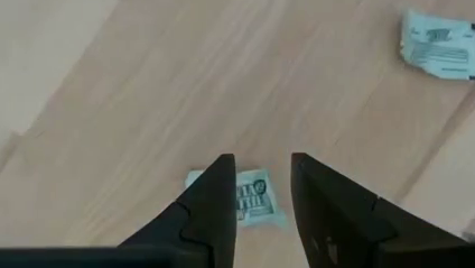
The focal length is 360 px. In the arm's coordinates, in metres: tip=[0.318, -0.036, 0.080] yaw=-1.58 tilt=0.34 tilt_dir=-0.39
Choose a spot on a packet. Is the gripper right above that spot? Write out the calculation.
Packet: pixel (251, 199)
Spot straight below the gripper: (226, 131)
Offset right in the image: about 0.013 m
Offset up in the image: about -0.036 m
Image right, in the arm's axes = (cos(yaw), sin(yaw)) = (cos(-1.58), sin(-1.58)) = (-0.009, -1.000)
Image up, in the arm's axes = (-sin(yaw), cos(yaw)) = (1.000, -0.009)
Move = offset right * image right + offset up * image up = 0.013 * (-0.009, -1.000) + (-0.036) * (1.000, -0.009) = (-0.036, -0.013) m
Goal = tip + move = (0.318, -0.036) + (-0.036, -0.013) = (0.282, -0.049) m
Distance to move = sqrt((-0.036)^2 + (-0.013)^2) = 0.038 m
Lined up (within 0.02 m)? 0.038 >= 0.02, so no
